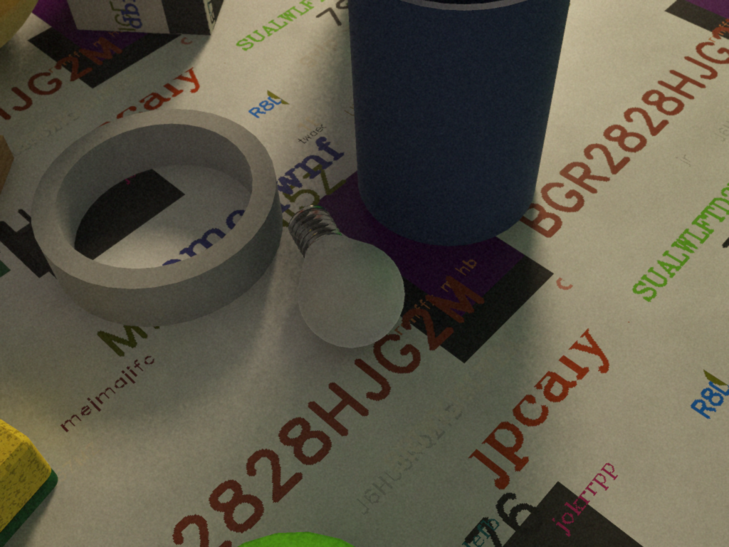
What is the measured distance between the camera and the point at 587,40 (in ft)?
1.350

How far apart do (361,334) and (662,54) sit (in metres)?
0.223

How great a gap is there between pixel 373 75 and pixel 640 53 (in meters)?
0.179

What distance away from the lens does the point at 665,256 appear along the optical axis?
32.9cm

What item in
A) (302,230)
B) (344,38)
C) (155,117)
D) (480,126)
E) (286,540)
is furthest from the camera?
(344,38)

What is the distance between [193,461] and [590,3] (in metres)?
0.302

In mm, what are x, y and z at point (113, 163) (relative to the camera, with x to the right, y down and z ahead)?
(-105, -46, 355)

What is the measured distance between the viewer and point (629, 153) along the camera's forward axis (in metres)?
0.364

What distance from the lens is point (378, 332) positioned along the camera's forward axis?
28.9 cm

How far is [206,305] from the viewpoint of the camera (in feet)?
1.033

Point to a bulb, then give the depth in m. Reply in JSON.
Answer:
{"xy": [344, 283], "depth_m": 0.281}

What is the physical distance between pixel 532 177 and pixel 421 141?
5.8 centimetres

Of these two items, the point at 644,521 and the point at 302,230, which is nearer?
the point at 644,521

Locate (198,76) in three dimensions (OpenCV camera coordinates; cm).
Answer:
(-7.9, -9.4, 40.4)

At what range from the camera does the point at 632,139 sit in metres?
0.369

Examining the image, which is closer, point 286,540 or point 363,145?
point 286,540

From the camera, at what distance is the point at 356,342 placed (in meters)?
0.291

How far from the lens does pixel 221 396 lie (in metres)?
0.298
